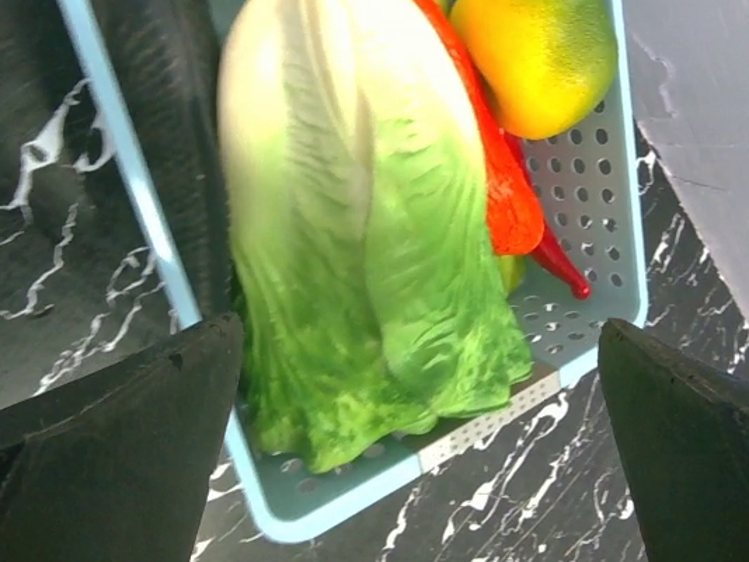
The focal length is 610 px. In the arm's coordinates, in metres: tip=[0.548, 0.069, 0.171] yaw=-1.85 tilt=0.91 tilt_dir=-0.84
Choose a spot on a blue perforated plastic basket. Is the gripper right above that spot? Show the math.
Blue perforated plastic basket: pixel (584, 163)
Where the gripper would land: (303, 286)
Error right in the image ≈ 0.153 m
Error up in the image ≈ 0.043 m
Image right, in the arm's axes = (cos(yaw), sin(yaw)) = (cos(-1.85), sin(-1.85)) = (-0.276, -0.961)
Image up, in the arm's axes = (-sin(yaw), cos(yaw)) = (0.961, -0.276)
Move = error right × image right + error up × image up = 0.153 × (-0.276, -0.961) + 0.043 × (0.961, -0.276) = (-0.001, -0.159) m
Goal = tip + move = (0.548, 0.069) + (-0.001, -0.159) = (0.547, -0.090) m
Distance to move = √((-0.001)² + (-0.159)²) = 0.159 m
Lined up (within 0.02 m)? 0.159 ≥ 0.02, so no
